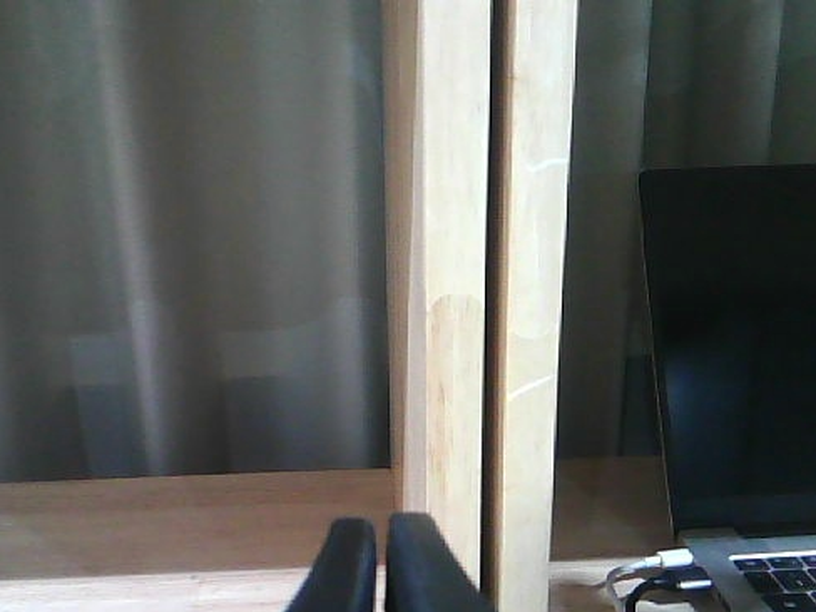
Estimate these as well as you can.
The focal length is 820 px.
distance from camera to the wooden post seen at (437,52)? ~8.7 inches
